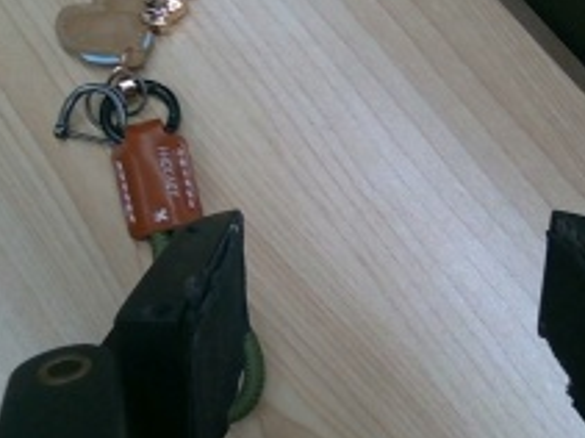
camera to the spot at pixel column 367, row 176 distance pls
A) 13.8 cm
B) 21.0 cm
B) 21.0 cm
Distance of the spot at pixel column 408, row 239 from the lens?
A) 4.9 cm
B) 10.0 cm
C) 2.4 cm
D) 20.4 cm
D) 20.4 cm
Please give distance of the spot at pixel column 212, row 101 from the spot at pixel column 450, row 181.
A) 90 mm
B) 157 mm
A) 90 mm
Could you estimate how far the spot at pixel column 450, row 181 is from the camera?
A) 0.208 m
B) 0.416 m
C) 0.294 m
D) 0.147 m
A) 0.208 m
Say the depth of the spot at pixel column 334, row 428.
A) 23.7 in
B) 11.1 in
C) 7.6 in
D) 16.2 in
C) 7.6 in
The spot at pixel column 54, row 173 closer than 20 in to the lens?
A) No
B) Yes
B) Yes
